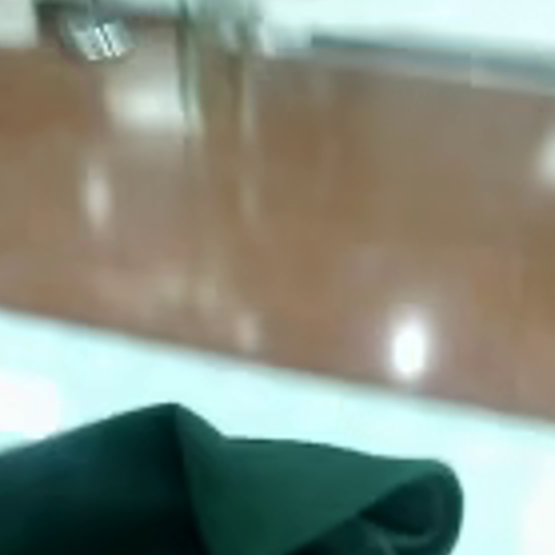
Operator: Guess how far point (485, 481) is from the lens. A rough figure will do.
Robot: 0.82 metres
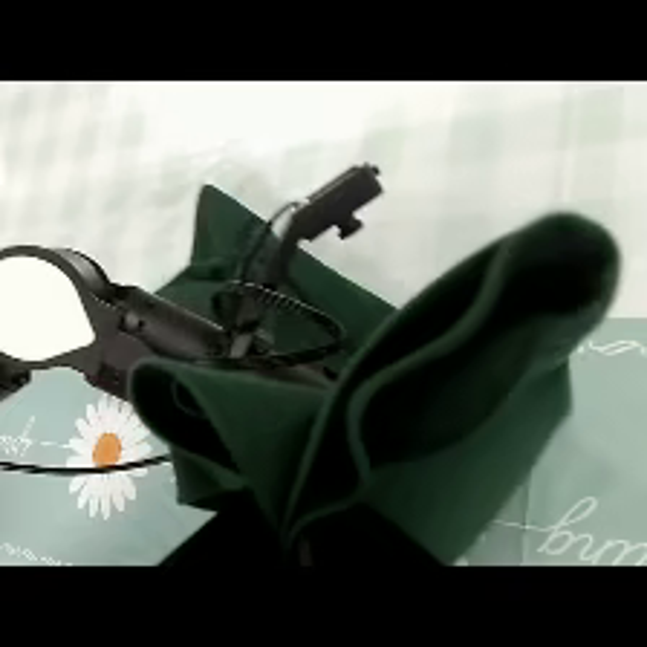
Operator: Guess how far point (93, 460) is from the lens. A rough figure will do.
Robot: 0.63 metres
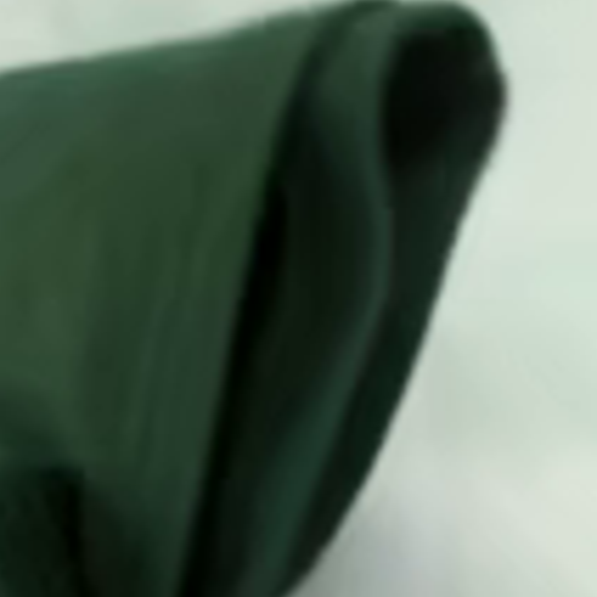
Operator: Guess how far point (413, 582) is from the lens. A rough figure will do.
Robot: 0.26 metres
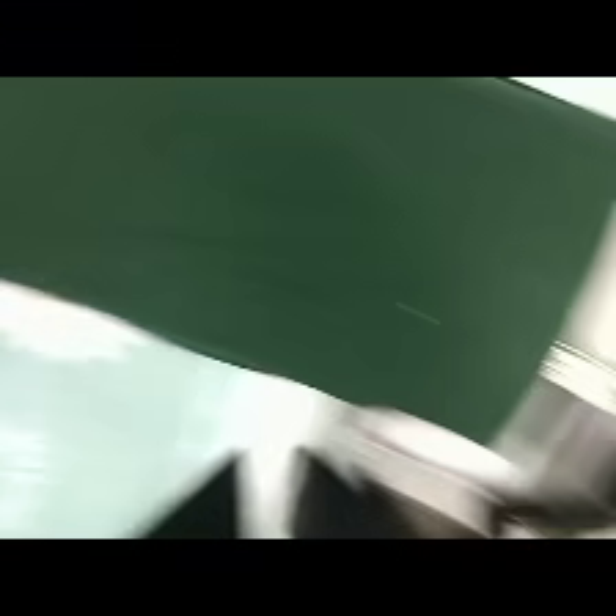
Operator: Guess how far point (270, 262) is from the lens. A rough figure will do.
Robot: 0.39 metres
